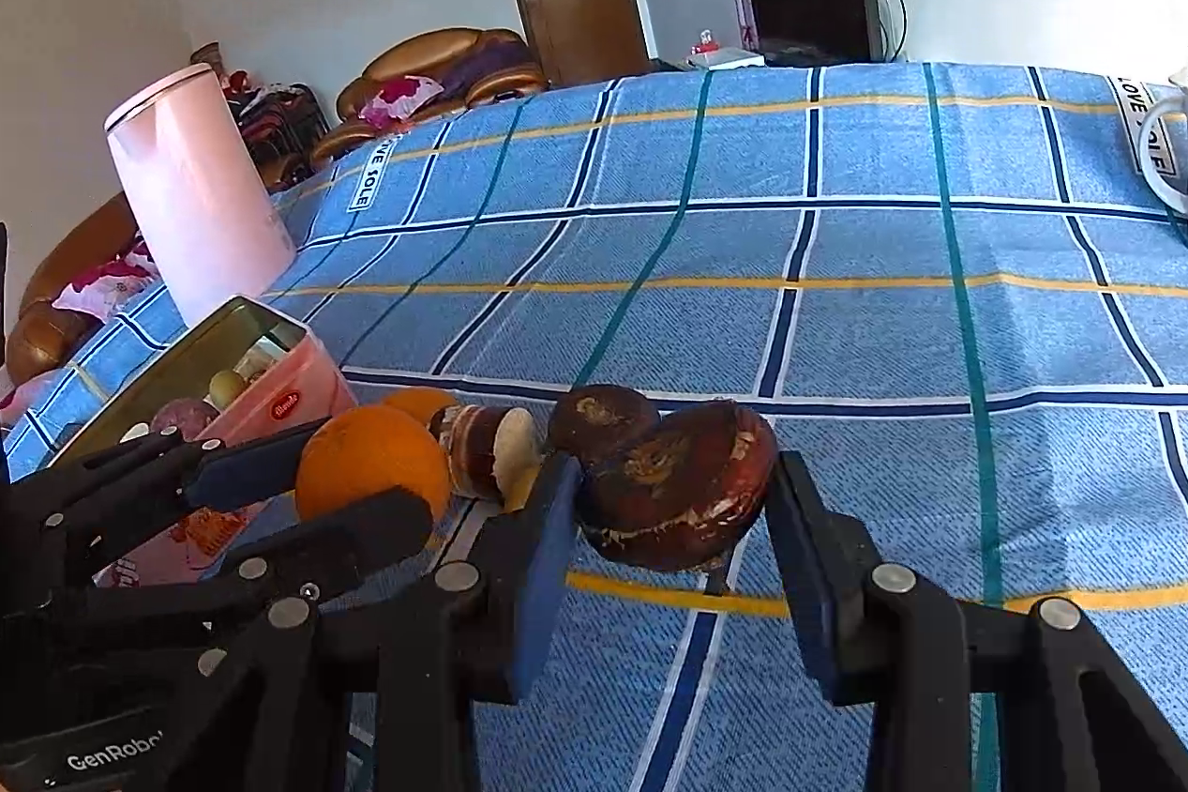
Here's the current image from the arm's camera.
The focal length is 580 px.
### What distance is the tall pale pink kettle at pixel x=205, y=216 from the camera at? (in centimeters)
36 centimeters

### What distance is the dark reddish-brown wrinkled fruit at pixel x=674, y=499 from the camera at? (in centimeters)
10 centimeters

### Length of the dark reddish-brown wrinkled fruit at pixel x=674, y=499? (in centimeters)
4 centimeters

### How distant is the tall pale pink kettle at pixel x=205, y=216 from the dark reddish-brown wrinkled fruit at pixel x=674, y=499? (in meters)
0.48 meters

